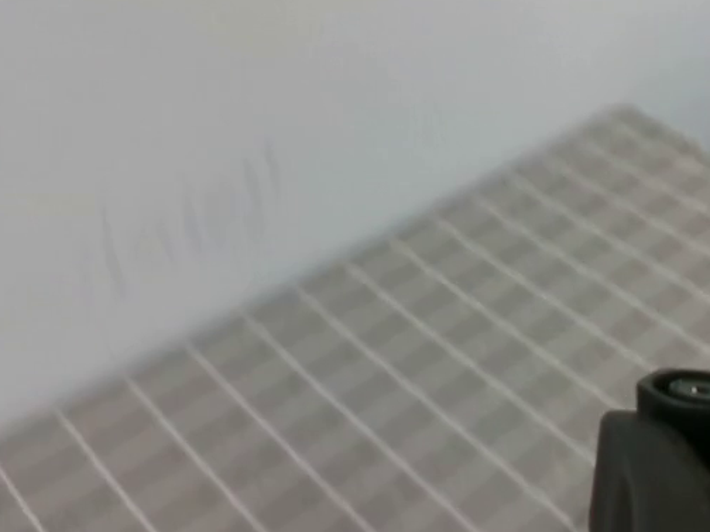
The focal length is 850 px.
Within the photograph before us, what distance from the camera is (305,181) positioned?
1.961 feet

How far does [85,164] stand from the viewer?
47.3cm

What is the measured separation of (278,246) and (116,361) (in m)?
0.138

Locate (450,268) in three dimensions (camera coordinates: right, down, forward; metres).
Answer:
(0.074, 0.002, 0.660)

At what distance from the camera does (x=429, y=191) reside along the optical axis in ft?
2.289

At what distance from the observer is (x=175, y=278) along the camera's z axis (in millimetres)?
575

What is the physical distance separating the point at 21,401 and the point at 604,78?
1.797ft

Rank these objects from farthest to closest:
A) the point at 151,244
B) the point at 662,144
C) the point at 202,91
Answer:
the point at 662,144 > the point at 151,244 > the point at 202,91

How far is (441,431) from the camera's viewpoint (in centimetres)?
55.1

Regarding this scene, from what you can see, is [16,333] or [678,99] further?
[678,99]

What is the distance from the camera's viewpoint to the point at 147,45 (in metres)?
0.454

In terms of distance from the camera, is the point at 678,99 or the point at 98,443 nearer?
the point at 98,443

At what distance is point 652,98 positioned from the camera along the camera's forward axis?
843 millimetres

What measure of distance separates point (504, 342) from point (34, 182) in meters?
0.326

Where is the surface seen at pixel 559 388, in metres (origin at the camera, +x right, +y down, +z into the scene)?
(0.139, 0.084, 0.576)

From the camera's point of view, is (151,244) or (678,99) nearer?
(151,244)

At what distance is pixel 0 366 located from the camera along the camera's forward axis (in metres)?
0.524

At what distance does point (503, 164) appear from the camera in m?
0.743

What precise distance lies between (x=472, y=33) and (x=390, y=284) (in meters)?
0.192

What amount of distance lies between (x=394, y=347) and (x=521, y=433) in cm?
10.9

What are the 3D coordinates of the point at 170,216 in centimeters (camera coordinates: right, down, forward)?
(-11.5, -3.1, 53.7)

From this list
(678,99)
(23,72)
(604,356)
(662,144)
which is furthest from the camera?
(678,99)

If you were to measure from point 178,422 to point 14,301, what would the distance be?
128mm
